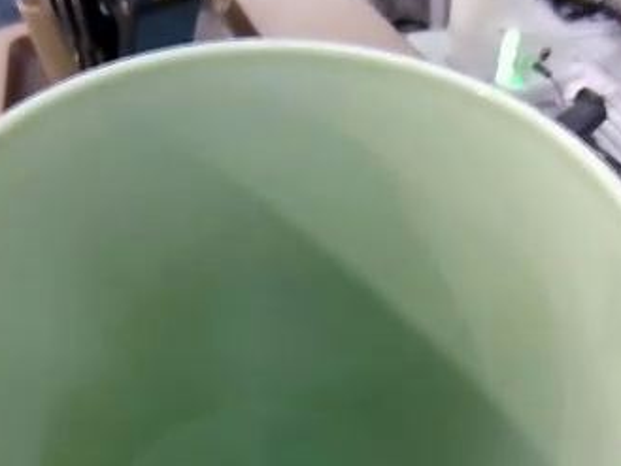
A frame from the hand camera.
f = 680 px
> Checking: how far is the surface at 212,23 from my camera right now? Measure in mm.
812 mm
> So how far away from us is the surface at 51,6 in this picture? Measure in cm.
29.1 cm
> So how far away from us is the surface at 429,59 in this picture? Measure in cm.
99.0 cm
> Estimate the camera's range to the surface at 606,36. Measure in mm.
1080 mm
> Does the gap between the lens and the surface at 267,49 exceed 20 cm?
No
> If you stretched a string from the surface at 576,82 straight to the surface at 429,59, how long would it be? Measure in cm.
21.7 cm
